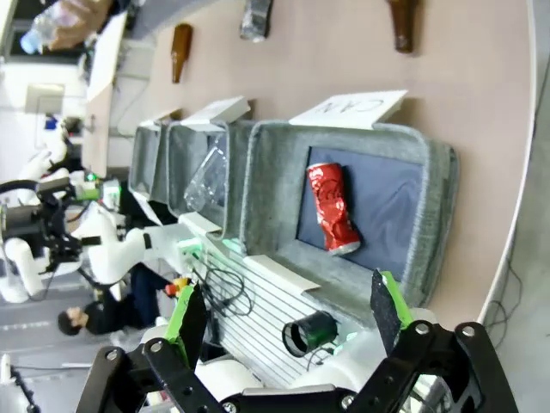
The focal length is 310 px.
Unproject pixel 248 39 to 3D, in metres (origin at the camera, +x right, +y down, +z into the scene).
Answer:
(-0.054, -0.361, 0.587)

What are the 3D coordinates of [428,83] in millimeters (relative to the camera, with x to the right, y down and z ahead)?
(198, -165, 347)

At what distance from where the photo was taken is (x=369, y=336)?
0.531 metres

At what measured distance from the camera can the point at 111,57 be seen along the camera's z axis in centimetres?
173.6

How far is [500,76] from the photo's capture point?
0.272 metres

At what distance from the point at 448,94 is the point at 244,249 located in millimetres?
375

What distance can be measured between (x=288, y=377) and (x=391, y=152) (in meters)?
0.706

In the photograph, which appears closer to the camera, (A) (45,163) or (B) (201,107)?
(B) (201,107)

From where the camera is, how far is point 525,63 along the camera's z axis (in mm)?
244

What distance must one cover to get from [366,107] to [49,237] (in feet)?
1.625

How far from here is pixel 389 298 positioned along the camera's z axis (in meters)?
0.119

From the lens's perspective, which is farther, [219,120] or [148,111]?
[148,111]

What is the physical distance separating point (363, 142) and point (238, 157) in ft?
0.718

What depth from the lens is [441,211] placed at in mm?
309

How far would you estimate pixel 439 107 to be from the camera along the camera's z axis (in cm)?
34.1

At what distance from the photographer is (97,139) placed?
1921mm

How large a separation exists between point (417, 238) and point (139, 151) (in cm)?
95.2

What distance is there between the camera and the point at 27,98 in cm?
372.1

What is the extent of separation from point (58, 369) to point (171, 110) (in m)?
3.266

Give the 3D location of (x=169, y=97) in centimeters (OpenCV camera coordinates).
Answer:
(-34.1, -37.1, 93.6)

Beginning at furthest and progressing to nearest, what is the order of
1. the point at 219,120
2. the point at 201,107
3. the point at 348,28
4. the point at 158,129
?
the point at 158,129, the point at 201,107, the point at 219,120, the point at 348,28

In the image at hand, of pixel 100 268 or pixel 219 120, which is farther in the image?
pixel 100 268

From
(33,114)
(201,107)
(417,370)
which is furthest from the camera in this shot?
(33,114)
